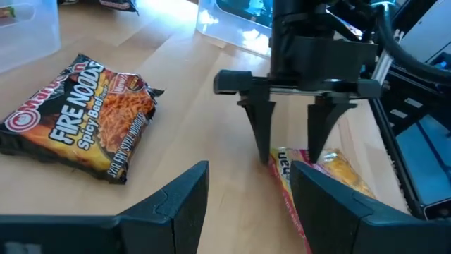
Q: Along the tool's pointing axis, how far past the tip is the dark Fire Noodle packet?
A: The dark Fire Noodle packet: 10.0 centimetres.
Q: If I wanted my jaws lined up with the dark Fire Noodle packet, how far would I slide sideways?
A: That's 14.6 centimetres left.
